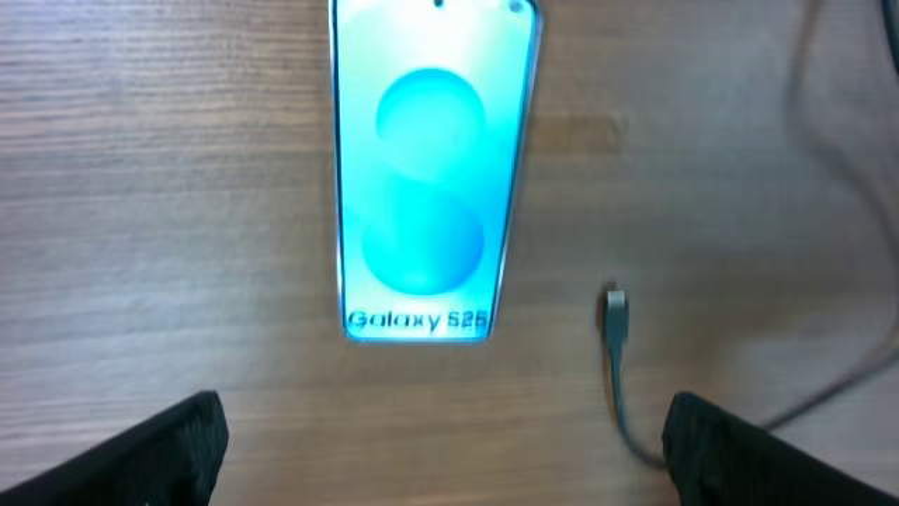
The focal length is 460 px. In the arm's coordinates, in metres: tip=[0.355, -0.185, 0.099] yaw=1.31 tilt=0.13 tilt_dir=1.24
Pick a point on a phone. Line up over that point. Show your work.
Phone: pixel (426, 183)
Where the gripper would land: (417, 224)
Offset right in the picture: about 0.004 m
Offset up in the picture: about 0.018 m
Picture right, in the arm's axes = (cos(yaw), sin(yaw)) = (cos(1.31), sin(1.31)) = (0.258, 0.966)
Picture up, in the arm's axes = (-sin(yaw), cos(yaw)) = (-0.966, 0.258)
Move = offset right * picture right + offset up * picture up = 0.004 * (0.258, 0.966) + 0.018 * (-0.966, 0.258) = (-0.016, 0.009) m
New position = tip + move = (0.355, -0.185) + (-0.016, 0.009) = (0.339, -0.176) m
Distance to move = sqrt((-0.016)^2 + 0.009^2) = 0.018 m
Lined up before the move (within 0.02 m)? 0.018 < 0.02, so yes
